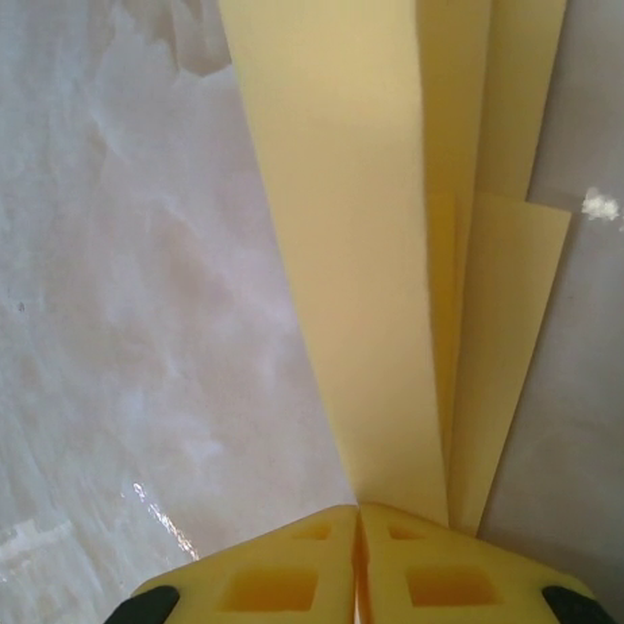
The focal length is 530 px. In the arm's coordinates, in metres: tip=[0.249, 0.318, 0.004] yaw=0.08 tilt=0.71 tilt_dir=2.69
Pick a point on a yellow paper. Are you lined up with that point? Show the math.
Yellow paper: at (362, 270)
Going straight down, the gripper lands at: (367, 529)
Error right in the image ≈ 0.003 m
Error up in the image ≈ 0.046 m
Image right, in the arm's axes = (cos(yaw), sin(yaw)) = (cos(0.08), sin(0.08)) = (0.997, 0.080)
Image up, in the arm's axes = (-sin(yaw), cos(yaw)) = (-0.080, 0.997)
Move = error right * image right + error up * image up = 0.003 * (0.997, 0.080) + 0.046 * (-0.080, 0.997) = (-0.001, 0.046) m
Goal = tip + move = (0.249, 0.318) + (-0.001, 0.046) = (0.248, 0.364) m
Distance to move = sqrt((-0.001)^2 + 0.046^2) = 0.046 m
Lined up (within 0.02 m)? 0.046 >= 0.02, so no
